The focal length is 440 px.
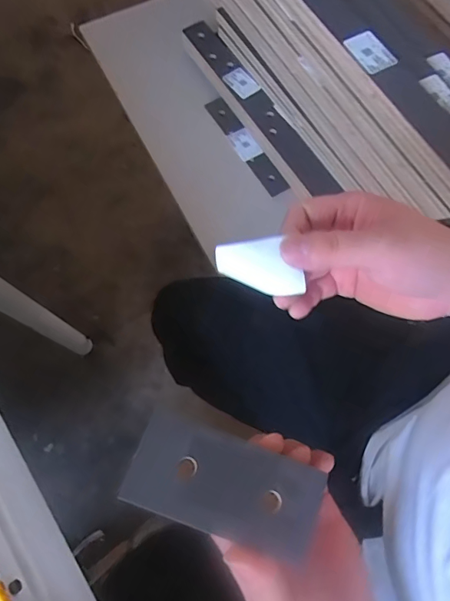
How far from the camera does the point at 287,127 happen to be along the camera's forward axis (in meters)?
0.737

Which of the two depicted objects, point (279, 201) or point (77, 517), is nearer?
point (279, 201)

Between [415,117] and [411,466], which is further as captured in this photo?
[415,117]

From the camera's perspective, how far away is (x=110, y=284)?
1.438 m

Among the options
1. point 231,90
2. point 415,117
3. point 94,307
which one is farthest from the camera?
point 94,307

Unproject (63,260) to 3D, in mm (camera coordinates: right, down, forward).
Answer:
(-516, -126, 1391)

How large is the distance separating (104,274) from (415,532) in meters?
1.263

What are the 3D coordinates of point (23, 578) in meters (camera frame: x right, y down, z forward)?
(-0.146, 0.201, 0.316)

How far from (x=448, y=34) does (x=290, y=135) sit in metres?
0.478

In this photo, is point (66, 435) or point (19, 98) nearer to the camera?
point (66, 435)

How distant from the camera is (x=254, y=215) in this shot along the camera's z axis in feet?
2.330

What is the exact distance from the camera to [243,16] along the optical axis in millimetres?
749

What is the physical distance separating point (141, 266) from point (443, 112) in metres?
1.095

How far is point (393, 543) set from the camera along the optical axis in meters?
0.341

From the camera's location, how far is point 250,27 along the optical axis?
740 mm

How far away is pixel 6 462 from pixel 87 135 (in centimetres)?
145.0

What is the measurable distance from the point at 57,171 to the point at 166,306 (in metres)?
1.258

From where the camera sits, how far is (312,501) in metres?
0.275

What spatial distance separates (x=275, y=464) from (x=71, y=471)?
104.1 cm

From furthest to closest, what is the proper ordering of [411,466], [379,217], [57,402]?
[57,402] > [411,466] > [379,217]

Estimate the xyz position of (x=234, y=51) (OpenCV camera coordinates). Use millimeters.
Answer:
(18, -457, 803)

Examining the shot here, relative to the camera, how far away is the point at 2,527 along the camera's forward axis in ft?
1.086

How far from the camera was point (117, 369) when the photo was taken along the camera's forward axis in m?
1.250
